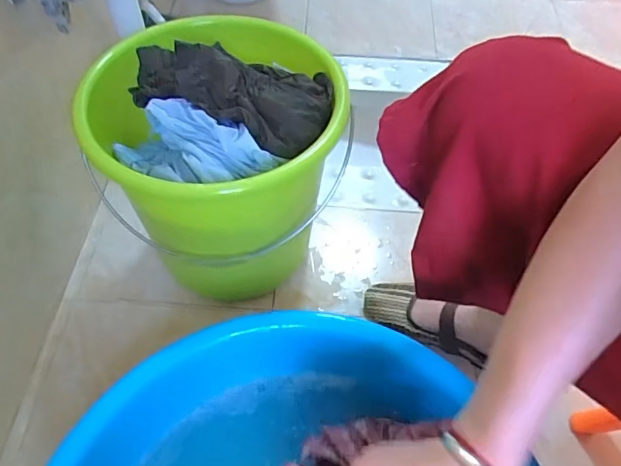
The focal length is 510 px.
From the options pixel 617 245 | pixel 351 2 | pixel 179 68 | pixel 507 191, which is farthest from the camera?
pixel 351 2

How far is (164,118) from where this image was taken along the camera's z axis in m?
0.59

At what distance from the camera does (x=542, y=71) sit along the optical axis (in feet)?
1.18

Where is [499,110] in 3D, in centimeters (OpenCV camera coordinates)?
(13.4, -8.7, 35.9)

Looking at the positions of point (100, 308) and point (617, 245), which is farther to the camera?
point (100, 308)

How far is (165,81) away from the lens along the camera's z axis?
0.63 metres

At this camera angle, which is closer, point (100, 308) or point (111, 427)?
point (111, 427)

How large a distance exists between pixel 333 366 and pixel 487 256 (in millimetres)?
252

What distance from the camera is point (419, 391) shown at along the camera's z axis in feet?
1.83

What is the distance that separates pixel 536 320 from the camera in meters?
0.32

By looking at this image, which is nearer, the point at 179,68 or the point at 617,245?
the point at 617,245

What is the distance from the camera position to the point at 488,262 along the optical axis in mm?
441

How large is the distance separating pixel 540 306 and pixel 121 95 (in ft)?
1.87

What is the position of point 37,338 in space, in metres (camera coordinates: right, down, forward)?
(-0.362, 0.140, 0.675)

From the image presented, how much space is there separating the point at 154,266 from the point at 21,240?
0.619ft

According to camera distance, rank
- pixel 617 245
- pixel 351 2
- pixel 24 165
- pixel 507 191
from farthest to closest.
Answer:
pixel 351 2 → pixel 24 165 → pixel 507 191 → pixel 617 245

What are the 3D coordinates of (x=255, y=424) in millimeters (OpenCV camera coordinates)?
(-64, 226, 599)

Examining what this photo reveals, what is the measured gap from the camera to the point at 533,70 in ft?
1.18

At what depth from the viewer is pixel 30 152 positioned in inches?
26.40

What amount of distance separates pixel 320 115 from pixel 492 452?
1.336 feet

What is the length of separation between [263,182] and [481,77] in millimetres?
241

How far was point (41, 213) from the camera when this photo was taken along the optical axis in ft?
2.23

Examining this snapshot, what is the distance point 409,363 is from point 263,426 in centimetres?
18.9
